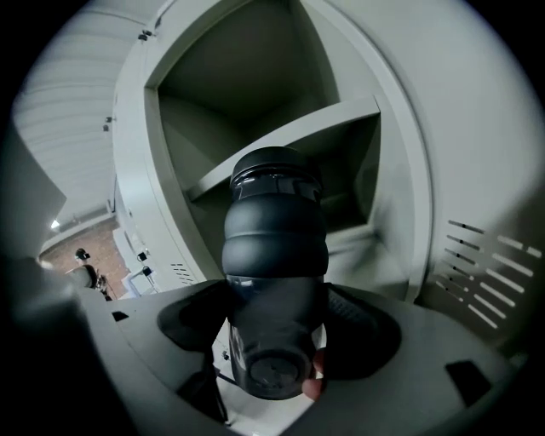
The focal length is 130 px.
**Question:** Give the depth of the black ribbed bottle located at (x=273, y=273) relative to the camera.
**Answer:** Approximately 7.7 centimetres

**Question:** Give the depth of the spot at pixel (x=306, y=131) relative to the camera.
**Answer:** Approximately 11.2 centimetres

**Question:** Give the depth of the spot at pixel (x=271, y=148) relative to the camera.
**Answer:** Approximately 10.2 centimetres

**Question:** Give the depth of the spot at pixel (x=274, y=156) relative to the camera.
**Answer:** Approximately 9.9 centimetres

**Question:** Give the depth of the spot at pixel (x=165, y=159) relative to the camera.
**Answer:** Approximately 14.7 centimetres

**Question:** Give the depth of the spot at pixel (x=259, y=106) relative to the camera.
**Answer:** Approximately 35.7 centimetres

